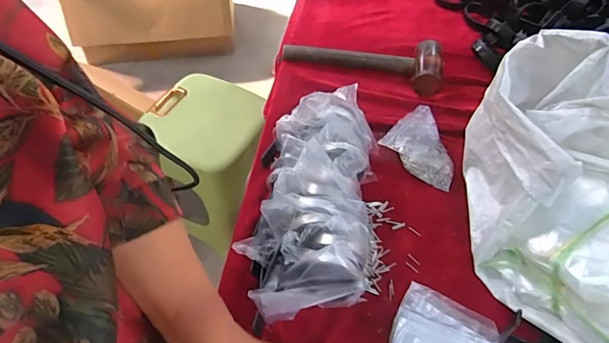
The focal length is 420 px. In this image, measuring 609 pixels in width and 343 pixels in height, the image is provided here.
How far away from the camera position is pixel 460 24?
893 mm

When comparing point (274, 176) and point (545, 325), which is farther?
point (274, 176)

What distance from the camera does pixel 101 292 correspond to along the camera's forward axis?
0.22m

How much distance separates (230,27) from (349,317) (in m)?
1.49

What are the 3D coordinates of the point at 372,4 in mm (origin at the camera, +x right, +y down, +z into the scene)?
(153, -373, 929)

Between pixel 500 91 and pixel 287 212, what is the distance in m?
0.31

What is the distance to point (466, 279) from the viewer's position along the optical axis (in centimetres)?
54.2

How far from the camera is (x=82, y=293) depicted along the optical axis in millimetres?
216

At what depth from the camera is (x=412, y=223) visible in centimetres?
58.6

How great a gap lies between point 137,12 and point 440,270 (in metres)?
1.65

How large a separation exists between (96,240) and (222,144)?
84.8 cm

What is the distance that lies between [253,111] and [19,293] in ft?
3.05

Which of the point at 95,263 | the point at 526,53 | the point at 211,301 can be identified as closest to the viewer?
the point at 95,263

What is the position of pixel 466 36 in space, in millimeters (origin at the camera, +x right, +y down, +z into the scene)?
(337, -280, 865)

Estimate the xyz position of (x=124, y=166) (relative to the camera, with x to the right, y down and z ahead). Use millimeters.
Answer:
(-141, -4, 326)

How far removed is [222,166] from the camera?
100.1 cm

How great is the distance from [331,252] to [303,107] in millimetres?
225

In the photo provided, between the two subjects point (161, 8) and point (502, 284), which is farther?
point (161, 8)

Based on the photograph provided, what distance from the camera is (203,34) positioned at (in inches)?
67.66

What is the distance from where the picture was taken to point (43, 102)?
7.84 inches

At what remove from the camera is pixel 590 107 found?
0.54 meters

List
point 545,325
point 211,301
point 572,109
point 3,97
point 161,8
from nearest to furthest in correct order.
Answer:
1. point 3,97
2. point 211,301
3. point 545,325
4. point 572,109
5. point 161,8
